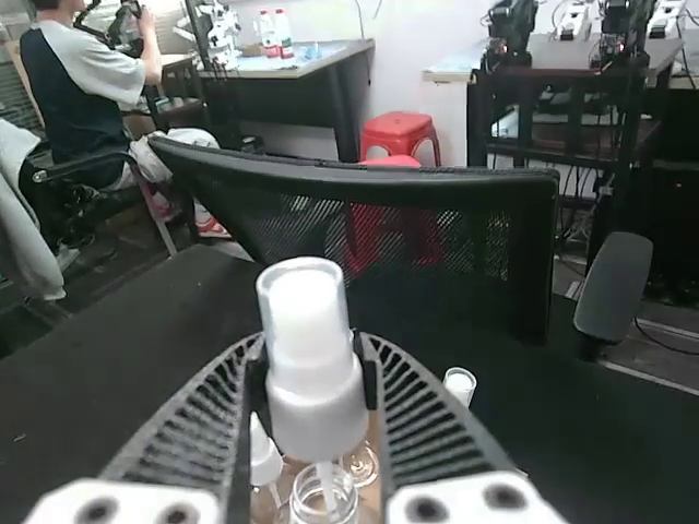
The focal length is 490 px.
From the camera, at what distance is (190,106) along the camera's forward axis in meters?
1.843

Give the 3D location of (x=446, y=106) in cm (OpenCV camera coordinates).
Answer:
(39.3, -57.3, 189.0)

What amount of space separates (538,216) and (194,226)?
5.444 ft

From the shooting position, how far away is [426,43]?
5.991 feet

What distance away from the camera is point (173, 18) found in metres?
2.159

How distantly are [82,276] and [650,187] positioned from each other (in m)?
1.849

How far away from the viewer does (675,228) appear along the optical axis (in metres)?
1.258

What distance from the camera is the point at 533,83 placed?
0.981 metres

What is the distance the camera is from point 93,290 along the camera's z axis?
1734 mm

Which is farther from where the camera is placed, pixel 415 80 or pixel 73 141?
pixel 415 80

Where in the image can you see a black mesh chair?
(360,218)

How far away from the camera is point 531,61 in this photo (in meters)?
1.000

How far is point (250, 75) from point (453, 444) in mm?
1871

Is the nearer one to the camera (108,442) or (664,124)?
(108,442)

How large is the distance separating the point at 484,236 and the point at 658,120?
33.18 inches

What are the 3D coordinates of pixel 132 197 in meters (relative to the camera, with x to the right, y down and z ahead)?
(-0.727, -0.206, 1.714)

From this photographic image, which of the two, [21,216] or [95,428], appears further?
[21,216]

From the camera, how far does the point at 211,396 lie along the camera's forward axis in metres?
0.102
